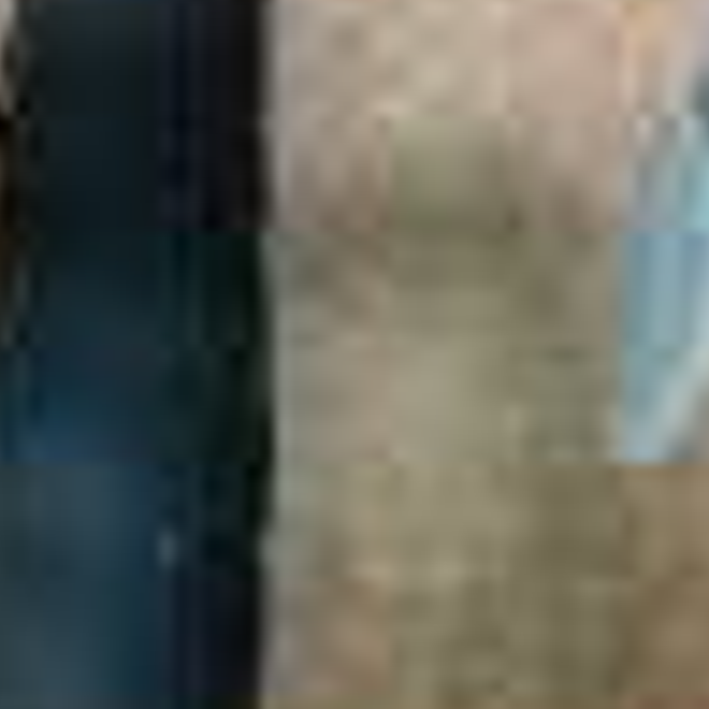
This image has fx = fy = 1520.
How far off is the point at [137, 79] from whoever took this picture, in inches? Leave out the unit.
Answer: 5.9
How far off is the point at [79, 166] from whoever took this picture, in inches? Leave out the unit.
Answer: 5.7
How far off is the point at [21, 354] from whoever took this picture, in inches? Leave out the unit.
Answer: 5.3
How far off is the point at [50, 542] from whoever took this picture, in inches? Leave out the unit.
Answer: 4.9
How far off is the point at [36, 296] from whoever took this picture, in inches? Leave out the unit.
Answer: 5.4
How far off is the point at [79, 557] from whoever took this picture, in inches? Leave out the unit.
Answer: 4.9
